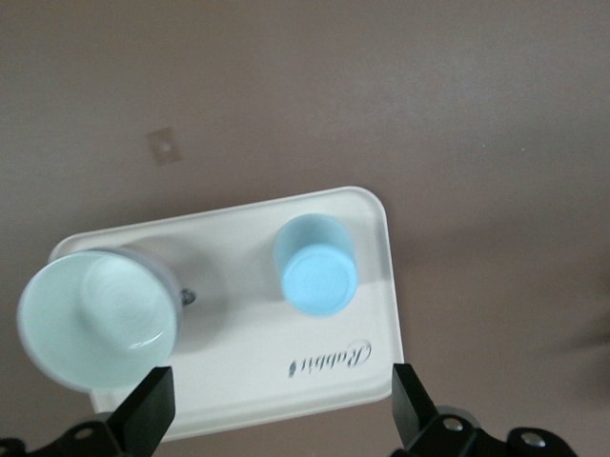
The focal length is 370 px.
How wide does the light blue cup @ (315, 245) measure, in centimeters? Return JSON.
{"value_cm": 5.7}
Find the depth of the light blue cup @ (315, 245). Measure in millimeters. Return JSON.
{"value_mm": 268}
